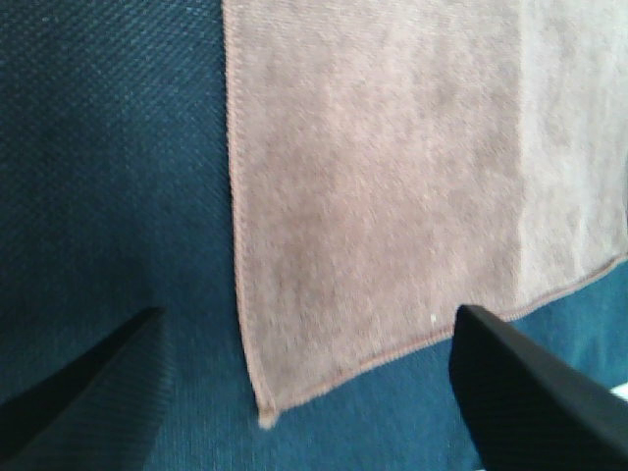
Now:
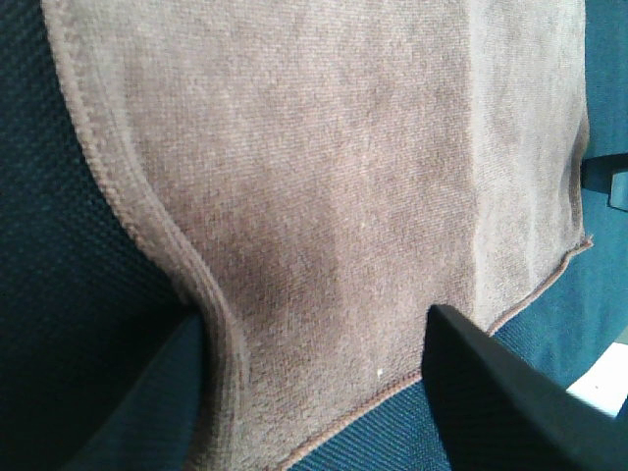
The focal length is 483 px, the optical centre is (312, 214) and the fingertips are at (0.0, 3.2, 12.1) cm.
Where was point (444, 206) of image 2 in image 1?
[495, 189]
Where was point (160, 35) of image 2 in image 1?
[289, 45]
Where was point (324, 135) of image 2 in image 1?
[398, 122]
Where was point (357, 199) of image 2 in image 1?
[422, 175]
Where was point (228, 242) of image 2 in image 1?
[321, 191]
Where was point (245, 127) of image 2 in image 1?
[339, 110]
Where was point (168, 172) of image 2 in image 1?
[284, 136]
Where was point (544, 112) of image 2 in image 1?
[596, 122]
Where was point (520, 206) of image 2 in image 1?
[569, 202]
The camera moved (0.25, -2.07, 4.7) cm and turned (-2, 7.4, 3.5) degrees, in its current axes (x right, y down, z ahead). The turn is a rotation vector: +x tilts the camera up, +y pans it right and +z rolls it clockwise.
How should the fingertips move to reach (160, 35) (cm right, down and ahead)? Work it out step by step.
Same point in image 1: (289, 45)
Lens distortion: small
Corrected for the turn = (289, 45) rotated by (2, -7.4, -3.5) degrees = (214, 27)
Disparity in x = 214 − 160 = 54 px
Pixels from centre = 214 − 312 = -98 px
Depth = (focal length × move right − pixels from centre × move ahead) ÷ disparity = (483 × 0.25 − (-98) × 4.7) ÷ 54 = (120.75 − (-460.6)) ÷ 54 = 581.35 ÷ 54 = 10.8 cm
Right of the camera = (x − centre x) × depth ÷ focal length = (160 − 312) × 10.8 ÷ 483 = -3.4 cm
Down from the camera = (y − centre y) × depth ÷ focal length = (35 − 214) × 10.8 ÷ 483 = -4.0 cm
Offset = (right, down, depth) − fingertips = (-3.4, -4.0, 10.8) − (0.0, 3.2, 12.1) = (-3.4, -7.2, -1.3) cm
Is that point where the fingertips would close? no
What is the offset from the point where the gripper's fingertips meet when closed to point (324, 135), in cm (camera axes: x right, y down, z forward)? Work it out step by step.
Same point in image 1: (398, 122)
Lens distortion: small
Corrected for the turn = (398, 122) rotated by (2, -7.4, -3.5) degrees = (329, 103)
Disparity in y = 103 − 135 = -32 px
Pixels from centre = 103 − 214 = -111 px
Depth = (focal length × move down − pixels from centre × move ahead) ÷ disparity = (483 × (-2.07) − (-111) × 4.7) ÷ (-32) = (-999.81 − (-521.7)) ÷ (-32) = -478.11 ÷ (-32) = 14.9 cm
Right of the camera = (x − centre x) × depth ÷ focal length = (324 − 312) × 14.9 ÷ 483 = 0.4 cm
Down from the camera = (y − centre y) × depth ÷ focal length = (135 − 214) × 14.9 ÷ 483 = -2.4 cm
Offset = (right, down, depth) − fingertips = (0.4, -2.4, 14.9) − (0.0, 3.2, 12.1) = (0.4, -5.6, 2.8) cm
Is that point where the fingertips would close? no
